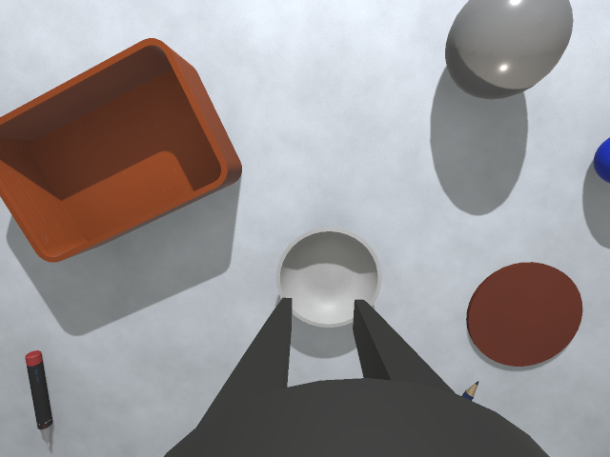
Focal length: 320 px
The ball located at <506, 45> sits 174 mm from the camera.
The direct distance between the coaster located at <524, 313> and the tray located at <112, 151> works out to 358 mm.
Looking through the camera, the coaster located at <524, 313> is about 265 mm away.
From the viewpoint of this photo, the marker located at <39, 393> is 286 mm away.
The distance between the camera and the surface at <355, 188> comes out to 253 mm.
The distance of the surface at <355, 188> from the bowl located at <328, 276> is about 75 mm.
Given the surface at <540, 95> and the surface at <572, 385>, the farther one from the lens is the surface at <572, 385>.
